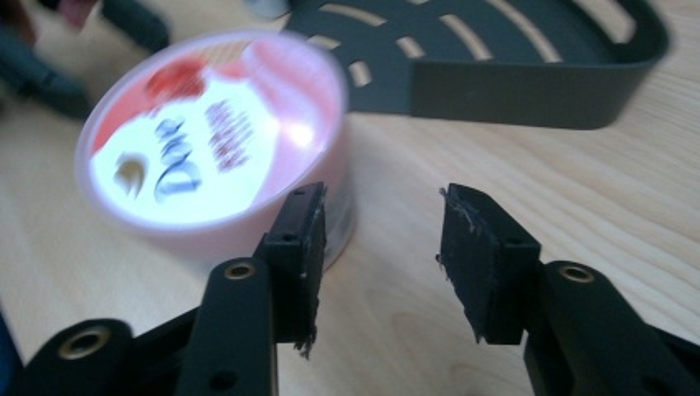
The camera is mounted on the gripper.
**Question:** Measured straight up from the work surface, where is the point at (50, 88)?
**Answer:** 3 cm

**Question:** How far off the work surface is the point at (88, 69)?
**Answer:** 0 cm

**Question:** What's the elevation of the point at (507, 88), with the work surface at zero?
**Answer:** 3 cm

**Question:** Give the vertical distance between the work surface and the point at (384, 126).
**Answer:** 0 cm

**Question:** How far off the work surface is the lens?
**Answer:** 16 cm

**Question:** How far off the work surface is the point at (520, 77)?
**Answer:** 3 cm

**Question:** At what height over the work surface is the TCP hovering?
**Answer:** 6 cm

